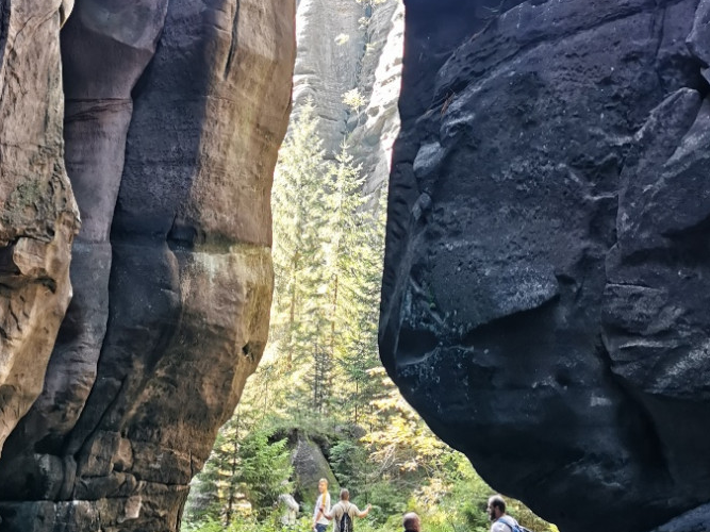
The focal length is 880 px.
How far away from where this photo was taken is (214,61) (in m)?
11.8

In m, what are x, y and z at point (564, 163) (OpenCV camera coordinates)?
(1.54, -0.75, 6.55)

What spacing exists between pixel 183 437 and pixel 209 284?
212 cm

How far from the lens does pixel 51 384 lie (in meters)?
10.1

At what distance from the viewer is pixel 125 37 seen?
11.4 m

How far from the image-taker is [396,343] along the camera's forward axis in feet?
24.0

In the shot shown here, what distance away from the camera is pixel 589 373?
6.03m

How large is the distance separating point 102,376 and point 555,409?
20.9 feet

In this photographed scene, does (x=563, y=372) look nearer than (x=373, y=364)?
Yes

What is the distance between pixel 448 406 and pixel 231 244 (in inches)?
233

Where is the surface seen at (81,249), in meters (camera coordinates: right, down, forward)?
(-3.30, -0.20, 10.70)

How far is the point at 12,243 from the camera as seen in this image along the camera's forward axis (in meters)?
8.61

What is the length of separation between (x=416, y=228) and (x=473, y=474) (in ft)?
46.8

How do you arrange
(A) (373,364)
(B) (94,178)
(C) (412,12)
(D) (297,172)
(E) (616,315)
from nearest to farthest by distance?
1. (E) (616,315)
2. (C) (412,12)
3. (B) (94,178)
4. (A) (373,364)
5. (D) (297,172)

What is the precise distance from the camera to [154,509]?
11.5 meters

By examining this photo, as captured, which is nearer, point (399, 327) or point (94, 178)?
point (399, 327)

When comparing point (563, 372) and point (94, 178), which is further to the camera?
point (94, 178)

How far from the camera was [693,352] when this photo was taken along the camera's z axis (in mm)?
5387

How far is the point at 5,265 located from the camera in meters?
8.60

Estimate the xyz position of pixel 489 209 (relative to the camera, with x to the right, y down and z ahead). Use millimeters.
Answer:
(1037, -438, 6853)

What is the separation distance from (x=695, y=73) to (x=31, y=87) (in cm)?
636

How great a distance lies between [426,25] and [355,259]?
23.3 metres

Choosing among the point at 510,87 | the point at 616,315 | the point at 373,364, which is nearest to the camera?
the point at 616,315
